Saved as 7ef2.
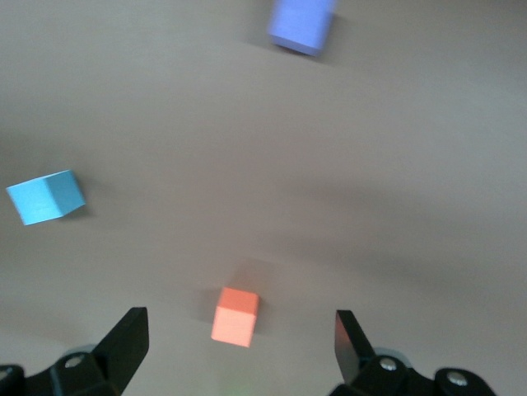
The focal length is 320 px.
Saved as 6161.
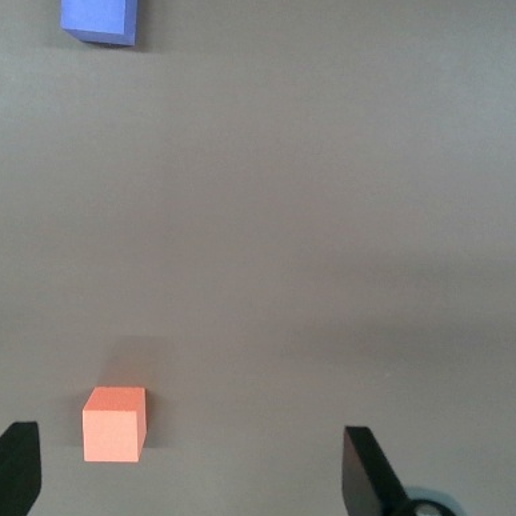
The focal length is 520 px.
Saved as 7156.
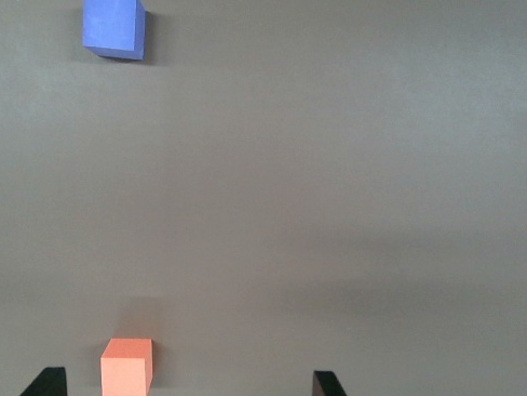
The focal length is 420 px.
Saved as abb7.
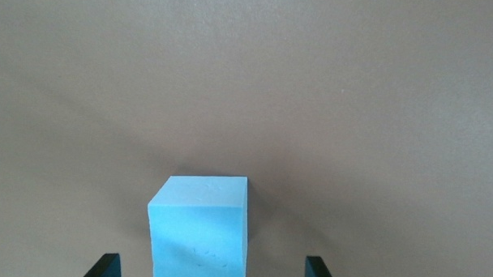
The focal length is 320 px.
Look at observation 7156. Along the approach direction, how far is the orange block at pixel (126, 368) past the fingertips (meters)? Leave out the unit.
0.38
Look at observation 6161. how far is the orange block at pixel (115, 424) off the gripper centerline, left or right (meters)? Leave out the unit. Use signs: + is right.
-0.11
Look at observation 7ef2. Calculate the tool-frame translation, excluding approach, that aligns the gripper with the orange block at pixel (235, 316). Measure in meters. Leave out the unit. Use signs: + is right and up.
(-0.03, -0.16)
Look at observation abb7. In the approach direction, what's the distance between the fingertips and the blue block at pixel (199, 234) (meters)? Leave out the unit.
0.03
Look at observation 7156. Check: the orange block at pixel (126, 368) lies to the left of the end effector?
yes
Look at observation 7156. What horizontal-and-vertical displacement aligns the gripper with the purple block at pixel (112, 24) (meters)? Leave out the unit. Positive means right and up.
(-0.11, +0.25)
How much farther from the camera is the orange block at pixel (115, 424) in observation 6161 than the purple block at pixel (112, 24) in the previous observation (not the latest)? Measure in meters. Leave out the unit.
0.10
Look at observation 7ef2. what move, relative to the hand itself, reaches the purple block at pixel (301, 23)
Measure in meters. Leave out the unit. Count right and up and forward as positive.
(+0.06, +0.24, +0.24)
